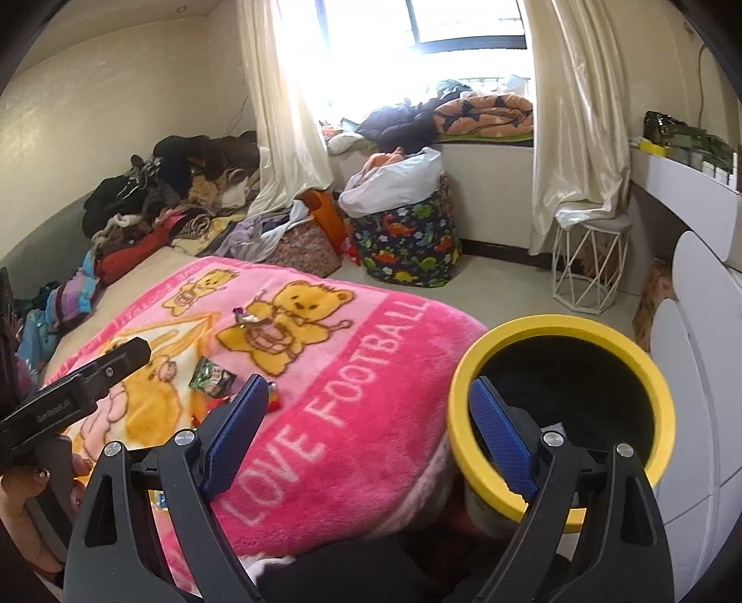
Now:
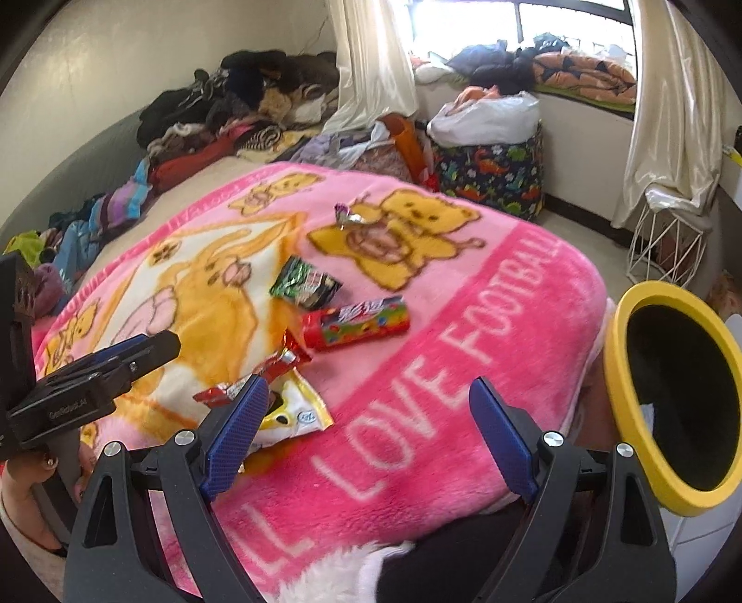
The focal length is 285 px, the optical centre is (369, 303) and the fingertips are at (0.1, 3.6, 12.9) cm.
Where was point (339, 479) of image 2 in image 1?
[236, 512]
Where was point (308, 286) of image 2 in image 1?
[213, 380]
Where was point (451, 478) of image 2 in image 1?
[311, 509]
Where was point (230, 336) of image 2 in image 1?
[164, 420]
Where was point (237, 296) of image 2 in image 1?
[168, 390]
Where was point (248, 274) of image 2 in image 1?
[174, 371]
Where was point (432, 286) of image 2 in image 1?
[304, 368]
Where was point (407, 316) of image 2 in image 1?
[276, 397]
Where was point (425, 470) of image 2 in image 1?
[291, 504]
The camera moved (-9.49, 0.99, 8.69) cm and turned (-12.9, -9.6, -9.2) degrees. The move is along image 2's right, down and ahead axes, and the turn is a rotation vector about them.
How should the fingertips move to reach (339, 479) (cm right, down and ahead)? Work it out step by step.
Same point in image 1: (236, 512)
Lens distortion: too large to triangulate
Depth ≈ 16.5 cm
Right of the camera ≈ -2.0 cm
Down from the camera ≈ 11.8 cm
Offset = (right, down, depth) - fingertips = (-2.0, 11.8, 16.5) - (0.1, 3.6, 12.9) = (-2.1, 8.2, 3.6) cm
Between the fingers? no
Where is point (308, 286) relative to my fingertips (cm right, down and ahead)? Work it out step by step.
Same point in image 1: (213, 380)
Lens distortion: too large to triangulate
Depth ≈ 28.3 cm
Right of the camera = (x - centre x) × depth / focal length = (308 - 369) × 28.3 / 285 = -6.1 cm
Down from the camera = (y - centre y) × depth / focal length = (286 - 303) × 28.3 / 285 = -1.7 cm
Offset = (right, down, depth) - fingertips = (-6.1, -1.7, 28.3) - (0.1, 3.6, 12.9) = (-6.2, -5.3, 15.4) cm
Between the fingers? no
